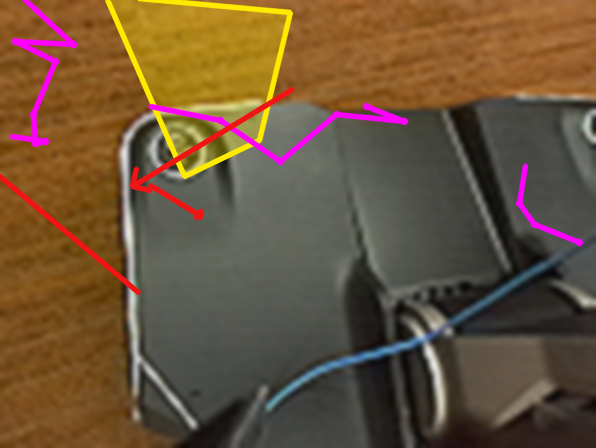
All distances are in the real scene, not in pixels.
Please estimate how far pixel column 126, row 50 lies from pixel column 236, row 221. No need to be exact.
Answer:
Roughly 48 cm.
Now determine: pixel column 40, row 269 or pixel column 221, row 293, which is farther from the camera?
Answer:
Pixel column 40, row 269.
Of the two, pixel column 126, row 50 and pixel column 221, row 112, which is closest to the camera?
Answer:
Pixel column 221, row 112.
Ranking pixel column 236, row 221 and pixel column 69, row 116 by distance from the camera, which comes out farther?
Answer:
Pixel column 69, row 116.
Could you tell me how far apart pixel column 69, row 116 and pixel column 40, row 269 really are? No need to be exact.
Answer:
Roughly 24 cm.
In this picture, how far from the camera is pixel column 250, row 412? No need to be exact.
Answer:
Roughly 11 cm.
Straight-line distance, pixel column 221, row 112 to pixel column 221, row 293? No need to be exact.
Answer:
Roughly 19 cm.
